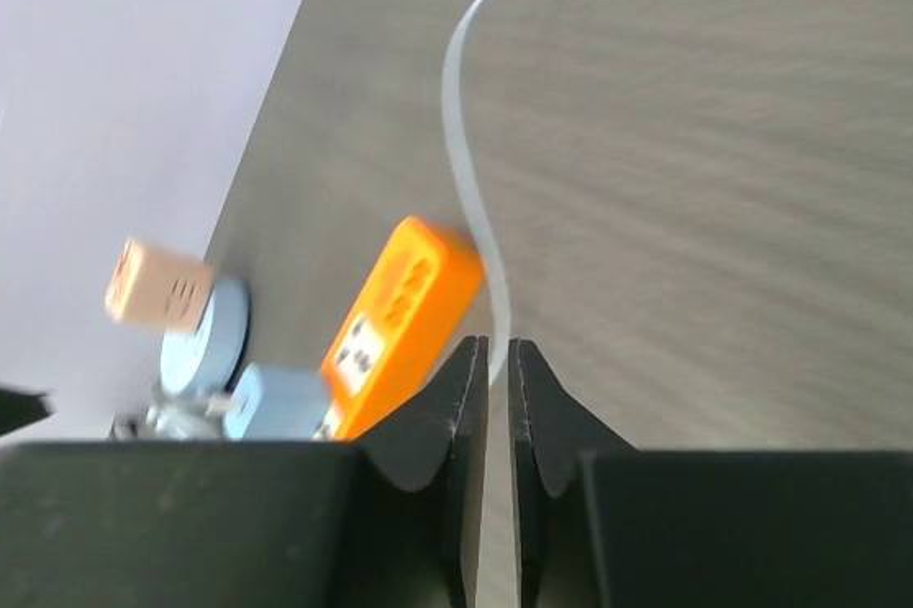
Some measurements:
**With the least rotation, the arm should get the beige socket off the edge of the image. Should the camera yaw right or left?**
right

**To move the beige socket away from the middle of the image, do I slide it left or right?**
left

